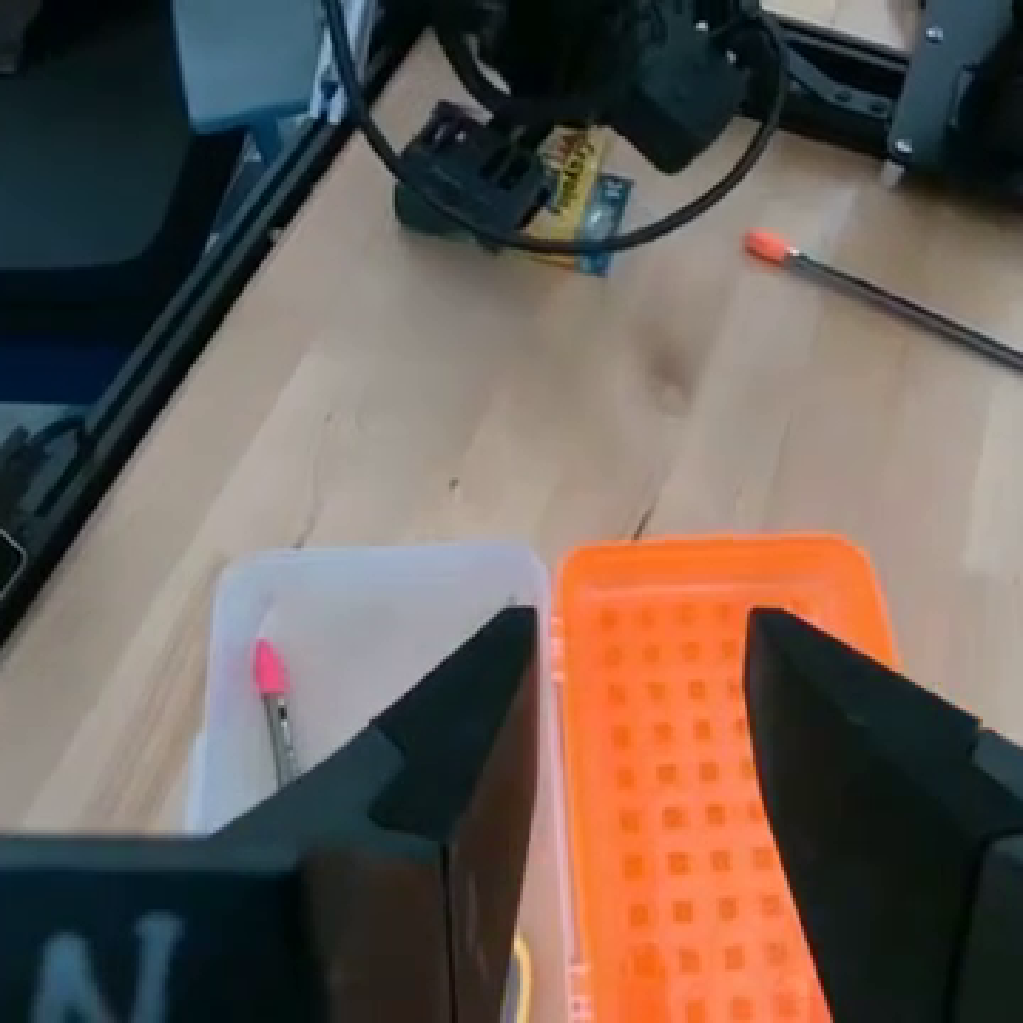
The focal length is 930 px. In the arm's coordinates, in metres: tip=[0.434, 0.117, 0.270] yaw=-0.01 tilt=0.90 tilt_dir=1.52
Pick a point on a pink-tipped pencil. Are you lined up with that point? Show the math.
Pink-tipped pencil: at (271, 666)
Going straight down, the gripper lands at: (531, 939)
Error right in the image ~ -0.109 m
Error up in the image ~ 0.101 m
Image right, in the arm's axes = (cos(yaw), sin(yaw)) = (cos(-0.01), sin(-0.01)) = (1.000, -0.010)
Image up, in the arm's axes = (-sin(yaw), cos(yaw)) = (0.010, 1.000)
Move = error right * image right + error up * image up = -0.109 * (1.000, -0.010) + 0.101 * (0.010, 1.000) = (-0.108, 0.102) m
Goal = tip + move = (0.434, 0.117) + (-0.108, 0.102) = (0.326, 0.219) m
Length of the move = sqrt((-0.108)**2 + 0.102**2) = 0.149 m
Lined up (within 0.02 m)? 0.149 >= 0.02, so no
